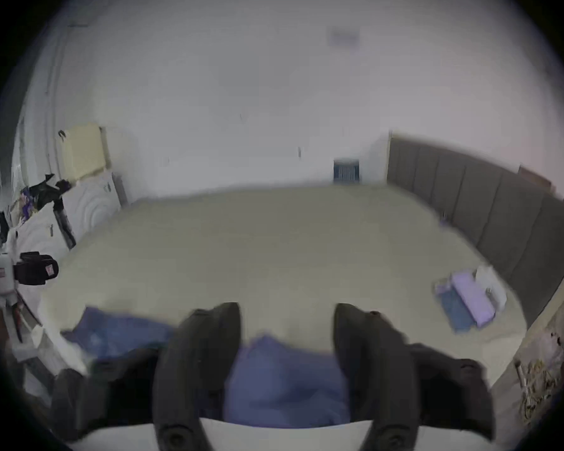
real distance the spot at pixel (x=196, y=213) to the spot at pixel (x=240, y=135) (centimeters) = 56.7
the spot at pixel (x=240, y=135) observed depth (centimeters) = 102.9
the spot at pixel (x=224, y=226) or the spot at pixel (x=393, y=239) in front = spot at pixel (x=393, y=239)
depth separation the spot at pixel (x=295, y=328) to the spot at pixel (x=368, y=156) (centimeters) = 72.9
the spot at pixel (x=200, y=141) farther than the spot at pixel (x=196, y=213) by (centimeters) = 21.2
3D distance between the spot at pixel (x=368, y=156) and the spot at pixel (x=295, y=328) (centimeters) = 111.6
